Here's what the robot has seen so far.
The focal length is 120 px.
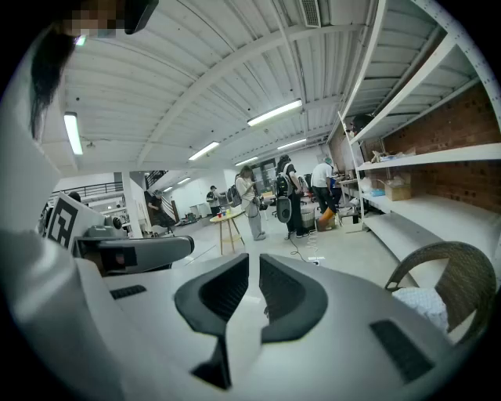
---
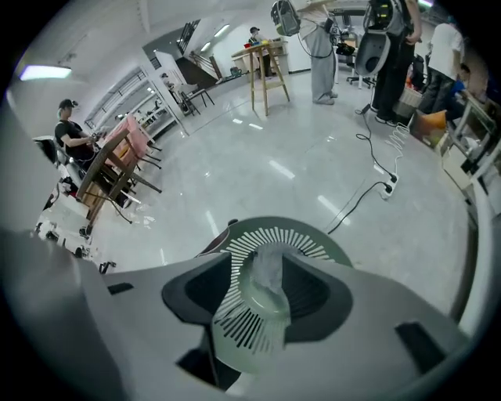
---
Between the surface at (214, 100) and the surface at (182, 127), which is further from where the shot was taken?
The surface at (214, 100)
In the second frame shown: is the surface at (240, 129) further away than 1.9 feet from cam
Yep
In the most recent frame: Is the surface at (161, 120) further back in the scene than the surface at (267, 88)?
Yep
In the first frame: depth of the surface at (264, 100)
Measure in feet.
7.0 feet
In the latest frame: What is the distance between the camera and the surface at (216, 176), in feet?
2.8 feet
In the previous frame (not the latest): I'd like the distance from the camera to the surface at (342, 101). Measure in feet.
6.3 feet
